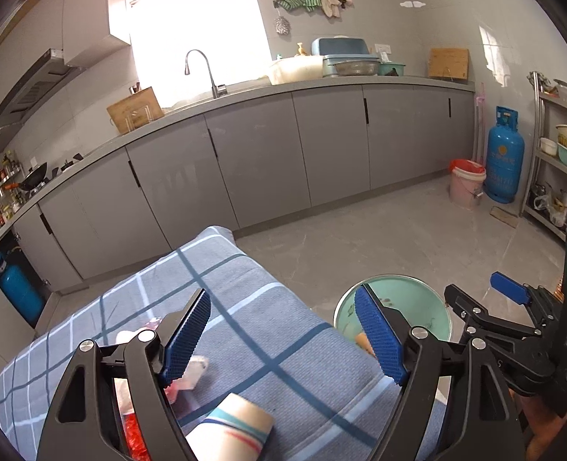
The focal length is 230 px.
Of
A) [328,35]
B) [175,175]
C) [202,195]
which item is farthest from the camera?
[328,35]

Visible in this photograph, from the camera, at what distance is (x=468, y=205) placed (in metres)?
1.096

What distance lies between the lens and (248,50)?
119.7 centimetres

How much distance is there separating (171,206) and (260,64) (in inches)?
44.27

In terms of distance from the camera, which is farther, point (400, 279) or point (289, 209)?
point (289, 209)

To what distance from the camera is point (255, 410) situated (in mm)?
146

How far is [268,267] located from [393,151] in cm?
101.8

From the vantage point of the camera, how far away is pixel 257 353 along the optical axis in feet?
0.789

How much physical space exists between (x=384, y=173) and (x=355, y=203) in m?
0.273

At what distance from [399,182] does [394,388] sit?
1.476m

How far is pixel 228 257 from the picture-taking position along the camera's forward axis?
0.402 m

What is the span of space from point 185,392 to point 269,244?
104.2 cm

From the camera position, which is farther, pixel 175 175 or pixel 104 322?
pixel 175 175

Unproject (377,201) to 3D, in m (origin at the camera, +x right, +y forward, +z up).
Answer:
(0.599, 1.371, 0.183)

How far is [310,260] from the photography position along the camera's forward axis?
42.49 inches

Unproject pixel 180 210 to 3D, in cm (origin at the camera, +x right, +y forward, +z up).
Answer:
(-53.9, 111.6, 10.4)

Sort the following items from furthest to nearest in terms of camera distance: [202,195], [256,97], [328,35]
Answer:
[328,35]
[202,195]
[256,97]

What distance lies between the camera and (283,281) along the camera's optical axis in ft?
3.295

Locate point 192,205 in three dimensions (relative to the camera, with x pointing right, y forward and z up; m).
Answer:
(-0.470, 1.119, 0.130)

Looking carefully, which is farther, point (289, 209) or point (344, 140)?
point (289, 209)

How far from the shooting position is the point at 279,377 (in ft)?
0.689

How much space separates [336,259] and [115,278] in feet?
4.570

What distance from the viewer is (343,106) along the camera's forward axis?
3.395 feet
